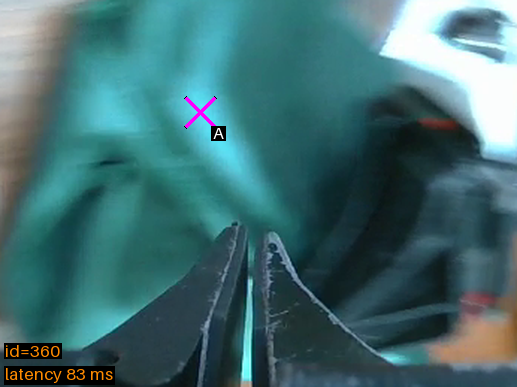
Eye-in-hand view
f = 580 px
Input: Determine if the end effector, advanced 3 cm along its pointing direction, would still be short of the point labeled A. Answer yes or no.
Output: Yes.
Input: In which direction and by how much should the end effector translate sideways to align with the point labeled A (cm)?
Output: Left by 2.3 cm.
